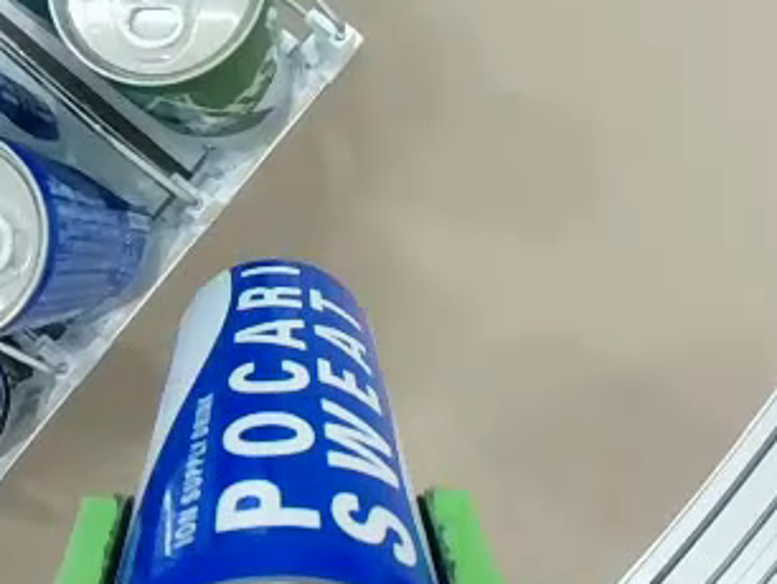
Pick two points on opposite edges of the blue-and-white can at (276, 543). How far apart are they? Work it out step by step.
Real size: about 4.2 cm
Endpoints: (125, 543), (427, 543)
Size in pixels = 427 - 125 = 302 px
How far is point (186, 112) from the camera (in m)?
0.258
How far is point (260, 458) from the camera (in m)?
0.129
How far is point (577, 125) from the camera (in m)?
0.340
